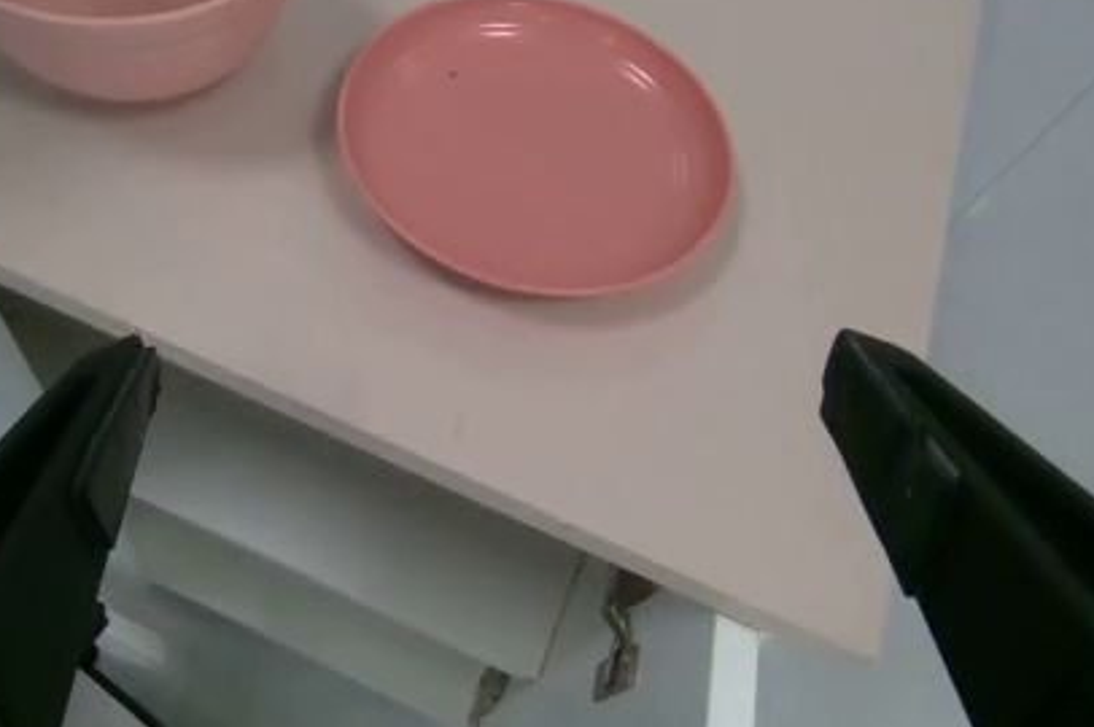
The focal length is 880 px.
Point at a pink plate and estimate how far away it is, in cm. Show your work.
Pixel: (534, 141)
Edge pixels: (343, 145), (728, 145)
Size in pixels = 728 - 343 = 385 px
Real size ~ 16.4 cm
Distance = focal length * real size / size in pixels = 880 * 16.4 / 385 = 37.5 cm
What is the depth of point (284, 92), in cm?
37.9
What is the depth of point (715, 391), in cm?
33.4
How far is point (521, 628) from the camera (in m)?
0.645
